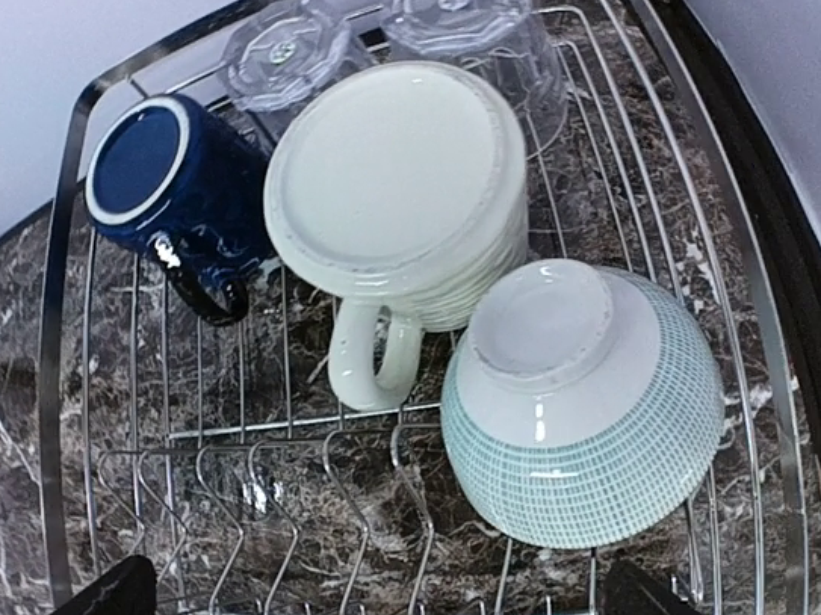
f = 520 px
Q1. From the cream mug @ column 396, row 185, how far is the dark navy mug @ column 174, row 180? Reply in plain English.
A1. From the cream mug @ column 396, row 185 to the dark navy mug @ column 174, row 180 it is 107mm.

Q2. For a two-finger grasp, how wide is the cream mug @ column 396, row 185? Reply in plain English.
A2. The real width of the cream mug @ column 396, row 185 is roughly 87mm.

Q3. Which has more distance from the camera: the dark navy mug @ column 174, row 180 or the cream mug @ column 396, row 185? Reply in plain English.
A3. Given the cream mug @ column 396, row 185 and the dark navy mug @ column 174, row 180, the farther one from the lens is the dark navy mug.

